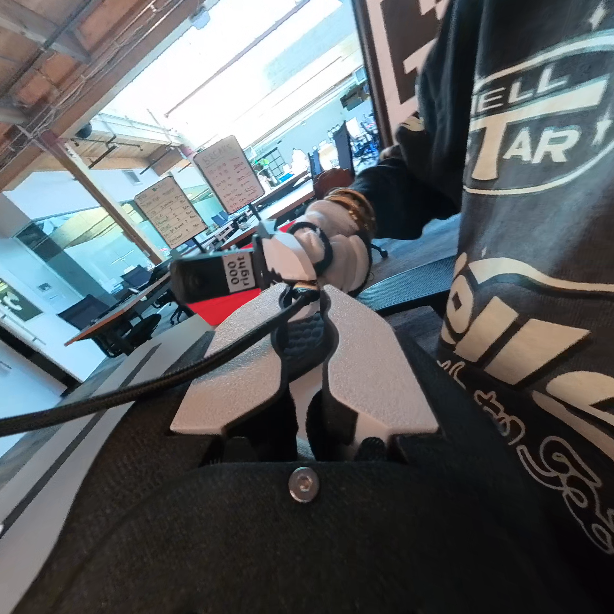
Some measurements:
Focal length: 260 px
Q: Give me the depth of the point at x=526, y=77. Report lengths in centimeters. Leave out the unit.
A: 13.8
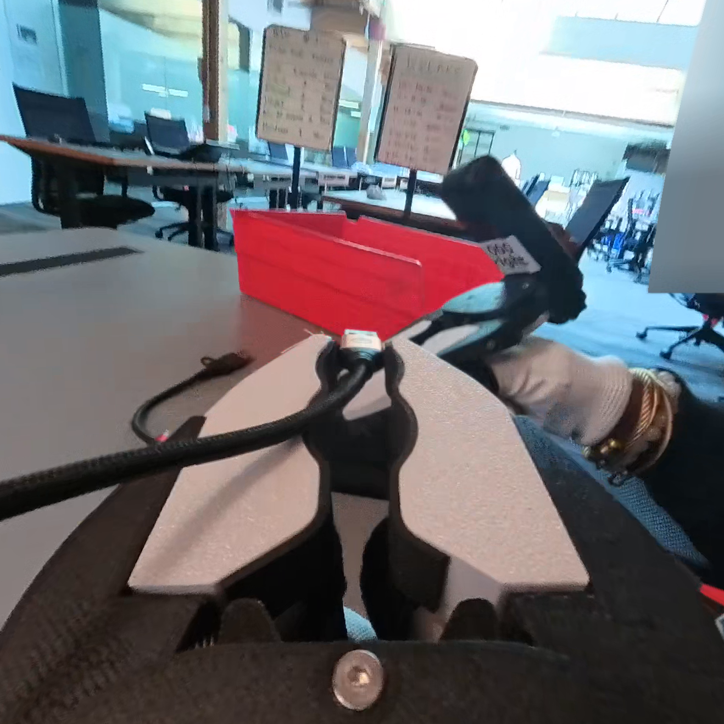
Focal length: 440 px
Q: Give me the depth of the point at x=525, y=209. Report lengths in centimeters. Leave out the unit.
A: 26.6
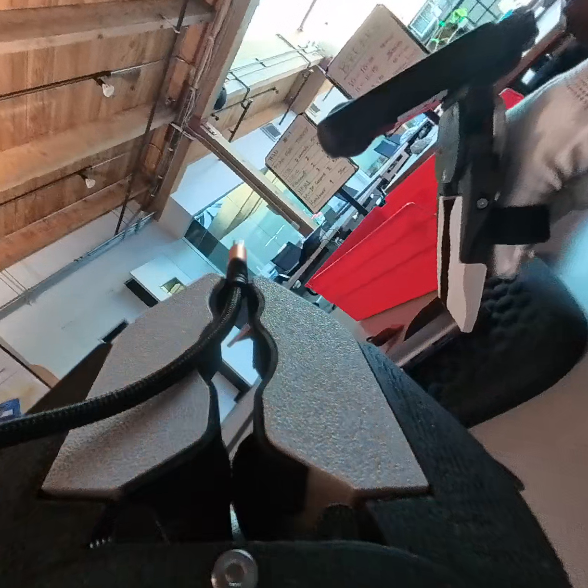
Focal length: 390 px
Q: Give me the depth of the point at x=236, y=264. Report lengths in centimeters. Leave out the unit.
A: 12.9
